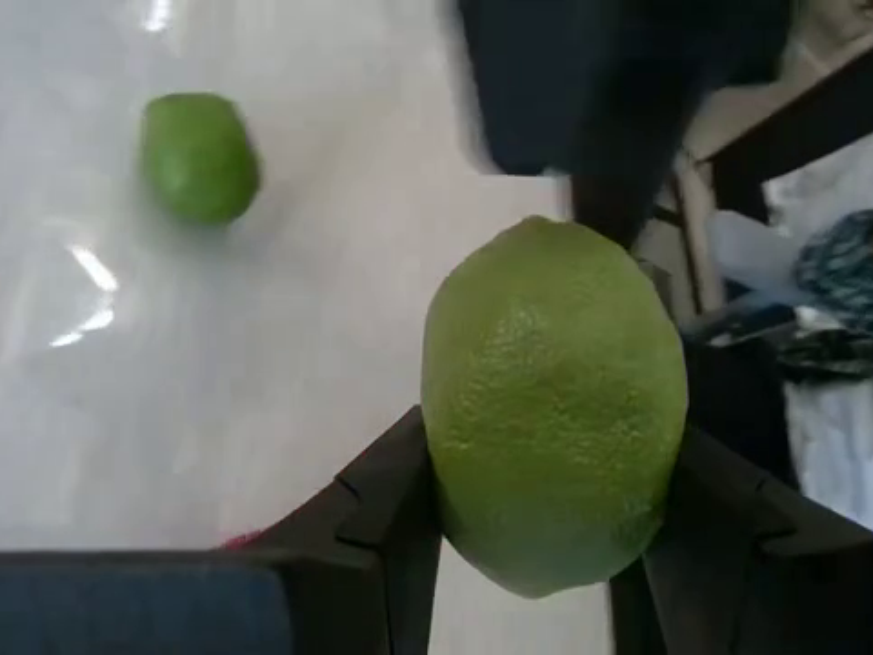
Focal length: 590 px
Find the distance between the lime at (555, 404) and the camera. (in cm) Tell me briefly. -> The z-distance from the camera to the lime at (555, 404) is 7.6 cm.
Any idea how wide the lime at (555, 404) is? (in cm) Tell me briefly. -> For the lime at (555, 404), the width is 3.7 cm.
How long is the lime at (555, 404), as best you can tell? (in cm) Tell me briefly. -> Based on the photo, the length of the lime at (555, 404) is estimated at 5.3 cm.
